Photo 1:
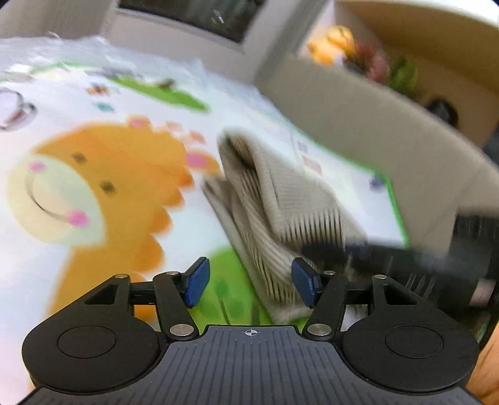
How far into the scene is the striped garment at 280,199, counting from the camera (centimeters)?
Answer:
18 cm
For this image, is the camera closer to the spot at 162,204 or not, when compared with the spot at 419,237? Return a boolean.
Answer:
true
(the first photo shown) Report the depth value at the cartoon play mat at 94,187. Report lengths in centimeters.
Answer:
18 cm
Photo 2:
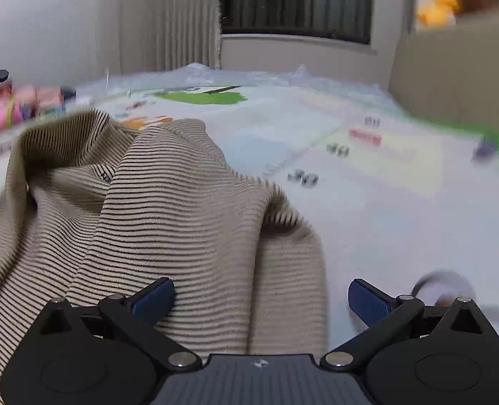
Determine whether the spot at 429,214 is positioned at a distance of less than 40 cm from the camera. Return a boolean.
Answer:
true
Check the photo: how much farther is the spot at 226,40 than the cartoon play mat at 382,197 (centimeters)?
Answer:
173 cm
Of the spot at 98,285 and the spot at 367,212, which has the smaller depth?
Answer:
the spot at 98,285
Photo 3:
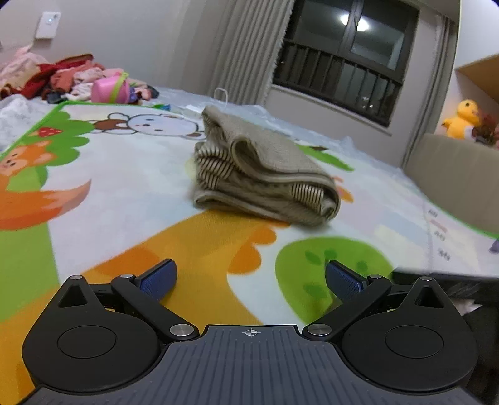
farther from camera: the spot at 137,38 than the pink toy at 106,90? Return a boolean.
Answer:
true
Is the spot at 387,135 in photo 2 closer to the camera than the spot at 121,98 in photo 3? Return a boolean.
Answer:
true
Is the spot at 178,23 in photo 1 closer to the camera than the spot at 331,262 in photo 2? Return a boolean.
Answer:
false
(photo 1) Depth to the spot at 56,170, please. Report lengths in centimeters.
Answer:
17 cm
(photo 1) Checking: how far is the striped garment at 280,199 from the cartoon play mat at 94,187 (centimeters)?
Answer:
17 cm
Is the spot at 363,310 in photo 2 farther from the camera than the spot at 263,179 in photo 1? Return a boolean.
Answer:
false
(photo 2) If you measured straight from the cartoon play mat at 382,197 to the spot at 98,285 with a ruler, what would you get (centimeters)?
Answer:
24 cm
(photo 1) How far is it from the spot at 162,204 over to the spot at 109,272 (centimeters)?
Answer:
9 cm
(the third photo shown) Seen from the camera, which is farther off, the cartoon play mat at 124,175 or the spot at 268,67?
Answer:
the spot at 268,67
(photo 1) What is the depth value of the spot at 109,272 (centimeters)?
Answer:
14 cm
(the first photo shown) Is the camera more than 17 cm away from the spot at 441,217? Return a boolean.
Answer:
true
